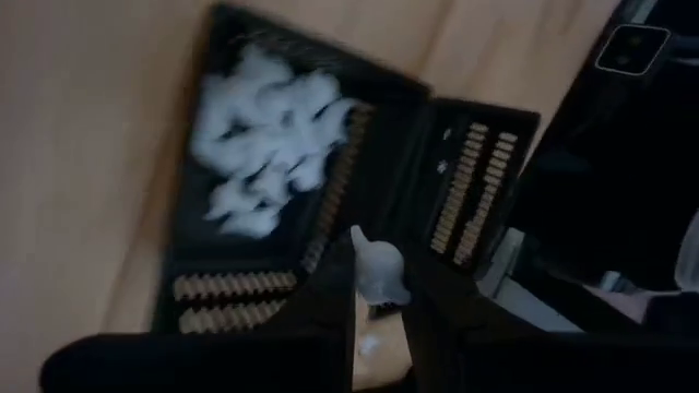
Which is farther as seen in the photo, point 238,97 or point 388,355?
point 388,355

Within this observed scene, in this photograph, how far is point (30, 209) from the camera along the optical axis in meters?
0.155

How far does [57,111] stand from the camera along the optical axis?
14.6 cm

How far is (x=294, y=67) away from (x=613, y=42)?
1.066ft

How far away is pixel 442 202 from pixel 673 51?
249 millimetres

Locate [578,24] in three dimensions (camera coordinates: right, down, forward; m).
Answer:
(0.204, -0.159, 0.316)

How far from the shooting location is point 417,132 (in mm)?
190

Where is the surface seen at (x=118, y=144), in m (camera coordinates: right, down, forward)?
(-0.108, -0.026, 0.163)

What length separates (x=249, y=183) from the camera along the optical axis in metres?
0.197

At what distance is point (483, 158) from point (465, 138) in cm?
2.2

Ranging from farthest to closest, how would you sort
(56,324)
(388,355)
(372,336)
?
(388,355) > (372,336) > (56,324)

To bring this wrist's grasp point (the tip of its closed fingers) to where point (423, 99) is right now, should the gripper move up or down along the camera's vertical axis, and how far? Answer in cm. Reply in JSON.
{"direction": "up", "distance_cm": 7.1}

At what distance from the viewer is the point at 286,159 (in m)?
0.201

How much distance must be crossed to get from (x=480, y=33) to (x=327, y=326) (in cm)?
26.1

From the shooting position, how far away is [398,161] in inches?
7.71

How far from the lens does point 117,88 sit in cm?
15.3

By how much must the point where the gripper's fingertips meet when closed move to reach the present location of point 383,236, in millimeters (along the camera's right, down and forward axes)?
(9, 3, 101)

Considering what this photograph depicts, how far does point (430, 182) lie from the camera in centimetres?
29.0

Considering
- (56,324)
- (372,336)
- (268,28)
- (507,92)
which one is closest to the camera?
(268,28)

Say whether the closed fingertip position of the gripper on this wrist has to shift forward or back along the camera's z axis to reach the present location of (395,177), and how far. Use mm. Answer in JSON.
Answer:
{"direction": "forward", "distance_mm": 89}

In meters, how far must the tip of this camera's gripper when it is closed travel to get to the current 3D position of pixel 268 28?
0.095

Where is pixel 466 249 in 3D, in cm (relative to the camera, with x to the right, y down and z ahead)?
(9.8, 4.2, 30.1)

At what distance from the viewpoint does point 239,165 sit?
0.187m

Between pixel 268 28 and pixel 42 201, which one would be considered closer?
pixel 268 28

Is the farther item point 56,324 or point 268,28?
point 56,324

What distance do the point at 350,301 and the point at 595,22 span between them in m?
0.395

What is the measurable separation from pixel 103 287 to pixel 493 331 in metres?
0.205
